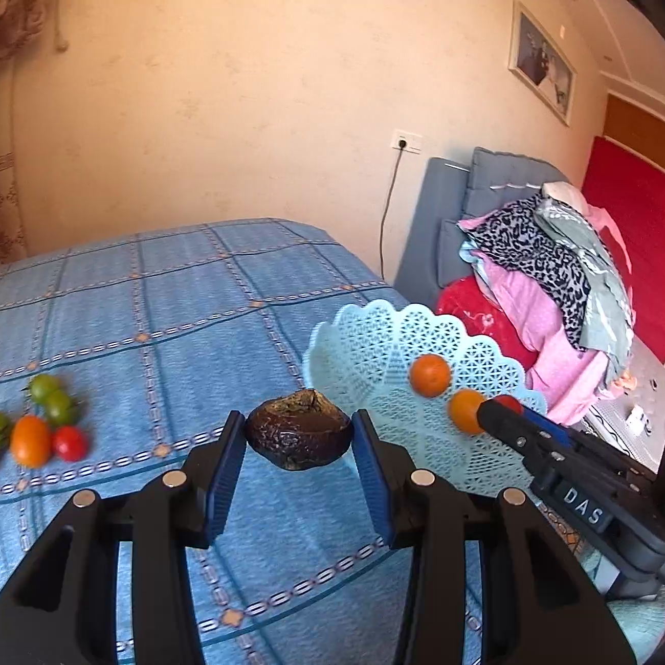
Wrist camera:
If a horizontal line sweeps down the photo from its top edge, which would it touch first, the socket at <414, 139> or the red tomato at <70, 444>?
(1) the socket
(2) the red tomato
(1)
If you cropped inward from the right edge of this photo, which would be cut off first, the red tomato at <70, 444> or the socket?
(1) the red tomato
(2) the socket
(2)
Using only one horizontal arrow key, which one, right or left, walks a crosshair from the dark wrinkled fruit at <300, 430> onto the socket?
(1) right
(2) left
(1)
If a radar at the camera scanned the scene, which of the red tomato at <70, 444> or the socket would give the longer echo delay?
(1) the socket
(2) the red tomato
(1)
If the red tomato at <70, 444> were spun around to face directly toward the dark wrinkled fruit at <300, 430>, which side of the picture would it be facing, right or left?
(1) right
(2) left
(1)
